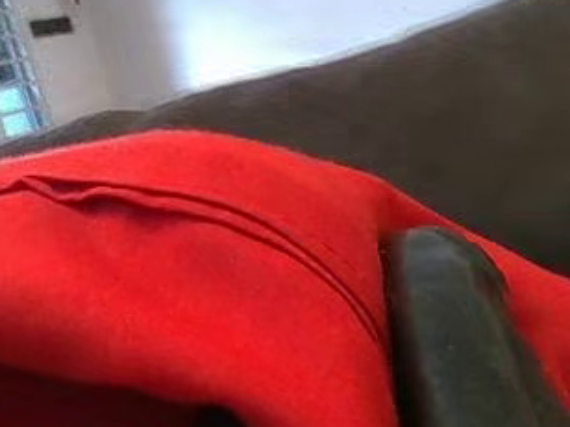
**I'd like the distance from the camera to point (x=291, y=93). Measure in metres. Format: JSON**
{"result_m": 0.569}

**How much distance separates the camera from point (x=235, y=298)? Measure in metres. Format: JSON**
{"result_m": 0.062}

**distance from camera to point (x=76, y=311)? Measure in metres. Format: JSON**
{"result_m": 0.060}

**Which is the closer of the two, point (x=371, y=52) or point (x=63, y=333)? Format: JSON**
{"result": "point (x=63, y=333)"}

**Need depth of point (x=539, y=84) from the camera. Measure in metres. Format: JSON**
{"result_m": 0.463}

